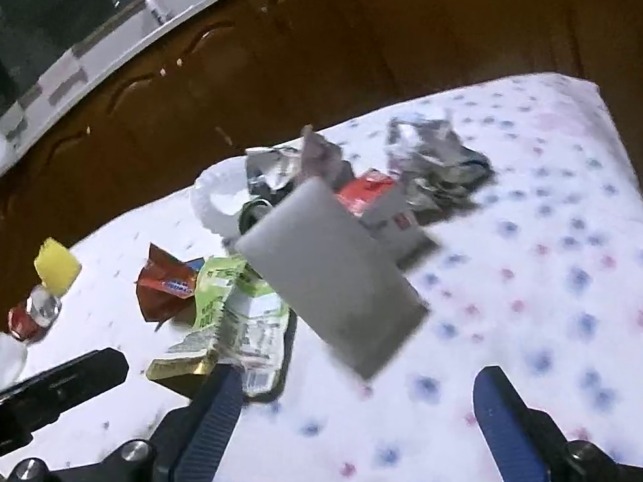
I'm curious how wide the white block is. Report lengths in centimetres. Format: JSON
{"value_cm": 5.2}

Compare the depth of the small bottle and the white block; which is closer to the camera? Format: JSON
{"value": "white block"}

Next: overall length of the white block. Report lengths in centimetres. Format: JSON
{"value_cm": 9.3}

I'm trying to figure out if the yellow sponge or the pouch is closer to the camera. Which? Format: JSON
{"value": "pouch"}

